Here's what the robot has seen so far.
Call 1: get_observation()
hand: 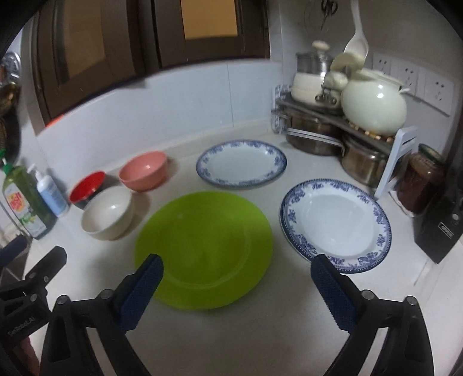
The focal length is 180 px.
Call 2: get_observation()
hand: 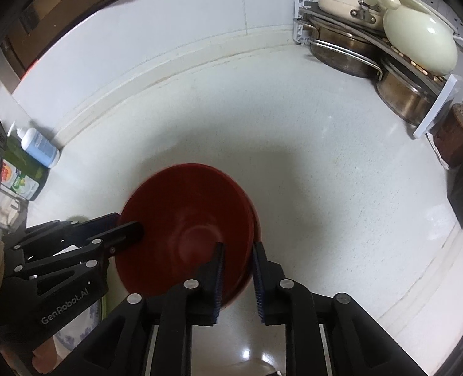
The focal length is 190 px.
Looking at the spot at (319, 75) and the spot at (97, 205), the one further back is the spot at (319, 75).
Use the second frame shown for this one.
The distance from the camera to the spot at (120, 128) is three hundred nineteen millimetres.
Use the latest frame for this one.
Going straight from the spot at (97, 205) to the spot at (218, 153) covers two hundred twelve millimetres.
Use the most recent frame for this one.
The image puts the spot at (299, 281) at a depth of one hundred seventy-one millimetres.
